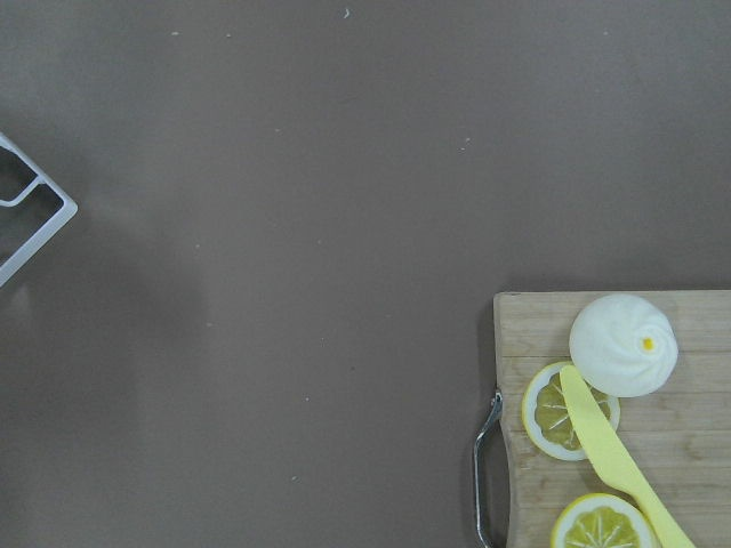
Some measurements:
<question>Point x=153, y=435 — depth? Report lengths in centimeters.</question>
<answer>That's 33.0 centimeters.</answer>
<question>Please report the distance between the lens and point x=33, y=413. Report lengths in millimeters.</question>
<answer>Maybe 330 millimeters.</answer>
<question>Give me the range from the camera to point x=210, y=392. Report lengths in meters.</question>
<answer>Close to 0.334 meters.</answer>
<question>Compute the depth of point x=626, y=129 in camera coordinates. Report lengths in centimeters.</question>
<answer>36.1 centimeters from the camera.</answer>
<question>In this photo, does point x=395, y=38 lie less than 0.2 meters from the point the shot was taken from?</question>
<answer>no</answer>
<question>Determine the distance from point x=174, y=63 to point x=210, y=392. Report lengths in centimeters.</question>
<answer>Best guess: 22.3 centimeters.</answer>
